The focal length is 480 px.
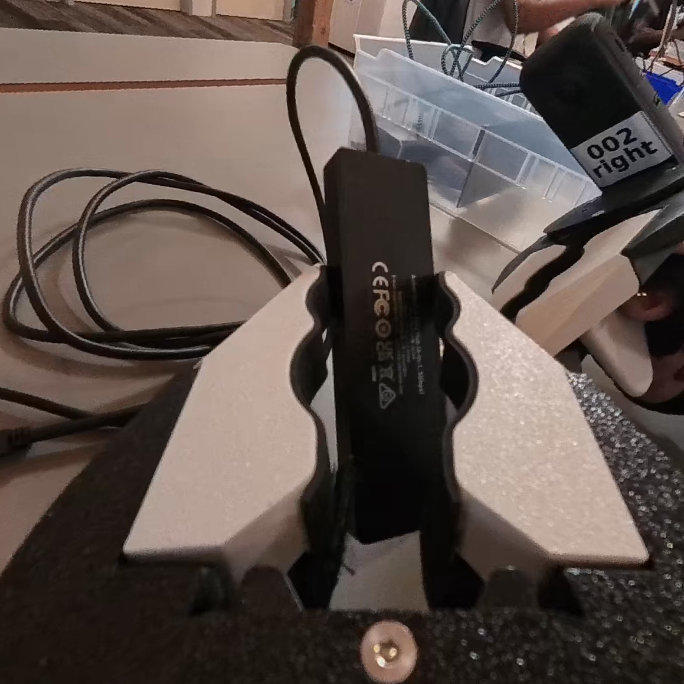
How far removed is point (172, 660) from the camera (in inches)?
2.06

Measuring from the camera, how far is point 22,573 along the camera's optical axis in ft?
0.214

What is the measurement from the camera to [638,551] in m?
0.061

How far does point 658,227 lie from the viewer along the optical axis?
6.37 inches

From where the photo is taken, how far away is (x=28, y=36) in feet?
1.687

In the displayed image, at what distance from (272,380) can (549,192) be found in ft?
1.076

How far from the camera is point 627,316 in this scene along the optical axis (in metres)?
0.180

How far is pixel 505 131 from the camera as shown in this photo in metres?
0.345

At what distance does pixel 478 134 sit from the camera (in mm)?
362

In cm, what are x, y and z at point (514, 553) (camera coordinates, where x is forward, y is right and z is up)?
(6.5, 2.4, -2.9)

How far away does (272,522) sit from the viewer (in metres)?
0.069

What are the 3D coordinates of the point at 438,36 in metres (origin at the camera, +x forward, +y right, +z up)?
(1.802, 0.394, 1.212)

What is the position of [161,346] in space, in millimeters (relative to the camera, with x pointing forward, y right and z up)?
(224, -80, -1)
